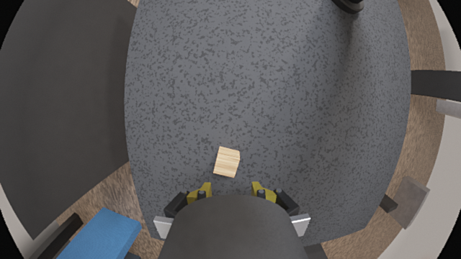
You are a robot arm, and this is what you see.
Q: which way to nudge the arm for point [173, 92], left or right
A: left
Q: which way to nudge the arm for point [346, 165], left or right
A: right
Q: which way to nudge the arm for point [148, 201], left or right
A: left
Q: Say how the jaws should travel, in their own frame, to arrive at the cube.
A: left 0.5cm, up 0.5cm and forward 5.4cm
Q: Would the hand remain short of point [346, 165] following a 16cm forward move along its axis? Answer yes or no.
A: no
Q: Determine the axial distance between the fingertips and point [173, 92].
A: 8.3cm
